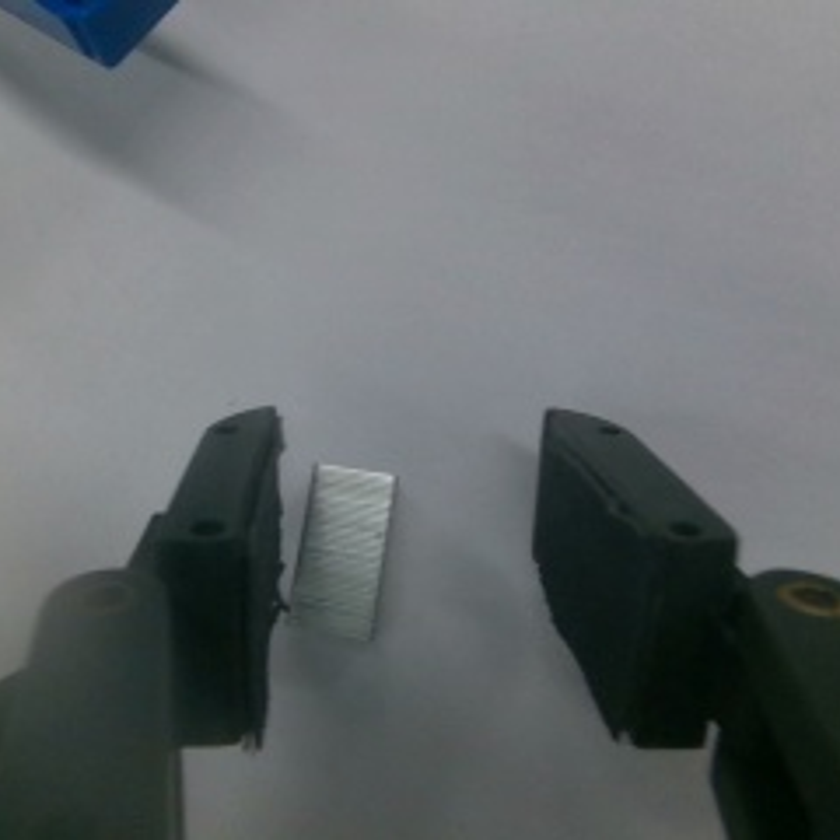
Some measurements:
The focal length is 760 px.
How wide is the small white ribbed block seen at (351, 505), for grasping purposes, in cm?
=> 1.2 cm
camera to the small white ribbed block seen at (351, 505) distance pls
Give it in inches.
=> 4.5 in
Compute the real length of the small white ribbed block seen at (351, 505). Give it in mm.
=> 24 mm
